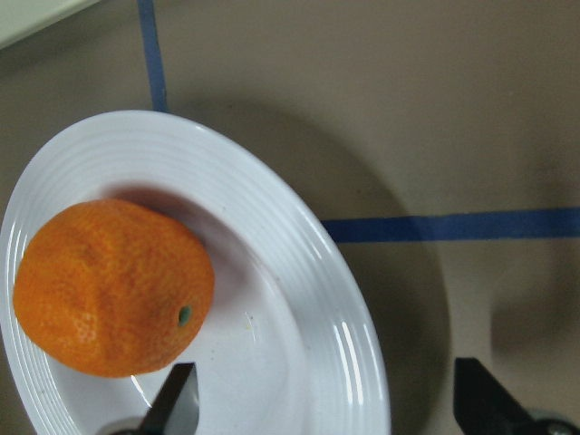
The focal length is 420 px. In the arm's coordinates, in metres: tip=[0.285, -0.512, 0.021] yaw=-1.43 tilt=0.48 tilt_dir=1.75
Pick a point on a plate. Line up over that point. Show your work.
Plate: pixel (285, 351)
Where the gripper would land: (324, 371)
Error right in the image ≈ -0.024 m
Error up in the image ≈ -0.002 m
Image right, in the arm's axes = (cos(yaw), sin(yaw)) = (cos(-1.43), sin(-1.43)) = (0.140, -0.990)
Image up, in the arm's axes = (-sin(yaw), cos(yaw)) = (0.990, 0.140)
Move = error right * image right + error up * image up = -0.024 * (0.140, -0.990) + (-0.002) * (0.990, 0.140) = (-0.005, 0.023) m
Goal = tip + move = (0.285, -0.512) + (-0.005, 0.023) = (0.280, -0.489) m
Distance to move = sqrt((-0.005)^2 + 0.023^2) = 0.024 m
Lined up to begin with (within 0.02 m)? 0.024 >= 0.02, so no
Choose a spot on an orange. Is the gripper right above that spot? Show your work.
Orange: pixel (113, 285)
Where the gripper would land: (324, 371)
Error right in the image ≈ -0.062 m
Error up in the image ≈ 0.038 m
Image right, in the arm's axes = (cos(yaw), sin(yaw)) = (cos(-1.43), sin(-1.43)) = (0.140, -0.990)
Image up, in the arm's axes = (-sin(yaw), cos(yaw)) = (0.990, 0.140)
Move = error right * image right + error up * image up = -0.062 * (0.140, -0.990) + 0.038 * (0.990, 0.140) = (0.029, 0.067) m
Goal = tip + move = (0.285, -0.512) + (0.029, 0.067) = (0.314, -0.445) m
Distance to move = sqrt(0.029^2 + 0.067^2) = 0.073 m
Lined up (within 0.02 m)? 0.073 >= 0.02, so no
